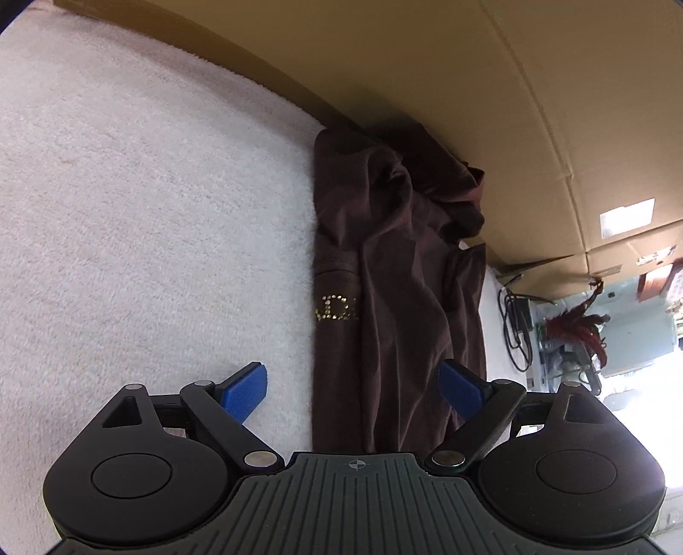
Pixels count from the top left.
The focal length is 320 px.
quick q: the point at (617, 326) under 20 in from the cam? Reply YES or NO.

NO

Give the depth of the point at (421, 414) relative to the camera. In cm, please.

21.4 cm

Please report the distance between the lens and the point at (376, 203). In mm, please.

219 mm

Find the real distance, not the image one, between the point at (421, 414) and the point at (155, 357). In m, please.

0.177 m

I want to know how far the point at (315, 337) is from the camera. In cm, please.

19.1 cm

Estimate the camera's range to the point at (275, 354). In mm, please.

168 mm

